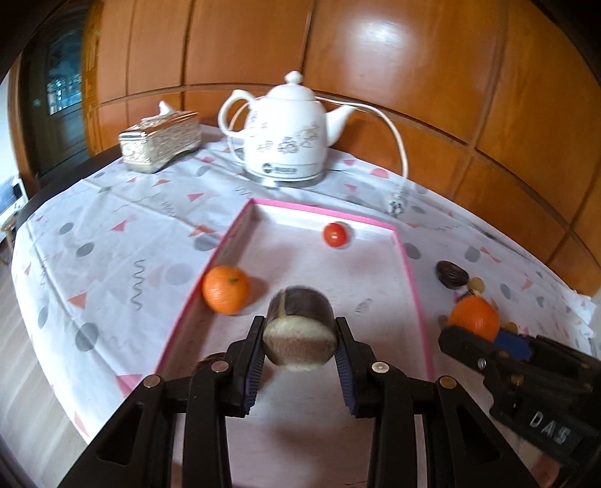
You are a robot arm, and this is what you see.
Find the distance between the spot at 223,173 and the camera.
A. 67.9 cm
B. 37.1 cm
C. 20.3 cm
B.
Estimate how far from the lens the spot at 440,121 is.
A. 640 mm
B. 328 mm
B.
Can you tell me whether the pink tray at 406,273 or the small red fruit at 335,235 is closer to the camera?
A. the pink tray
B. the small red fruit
A.
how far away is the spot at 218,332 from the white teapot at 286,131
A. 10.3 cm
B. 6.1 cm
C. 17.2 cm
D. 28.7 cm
D.
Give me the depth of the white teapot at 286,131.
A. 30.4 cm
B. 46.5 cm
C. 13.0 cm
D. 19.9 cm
A.
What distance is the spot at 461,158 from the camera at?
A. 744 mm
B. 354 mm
B.
